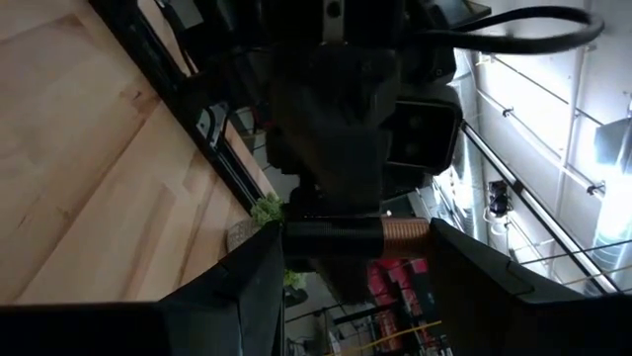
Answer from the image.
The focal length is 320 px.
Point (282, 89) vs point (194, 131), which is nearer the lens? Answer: point (282, 89)
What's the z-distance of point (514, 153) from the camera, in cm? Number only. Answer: 435
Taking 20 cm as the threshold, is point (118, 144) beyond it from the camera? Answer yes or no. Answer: Yes
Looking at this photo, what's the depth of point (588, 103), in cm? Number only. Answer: 310
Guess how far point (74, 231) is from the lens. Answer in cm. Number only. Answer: 28
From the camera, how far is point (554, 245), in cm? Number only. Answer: 390
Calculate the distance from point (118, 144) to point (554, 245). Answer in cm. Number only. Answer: 479
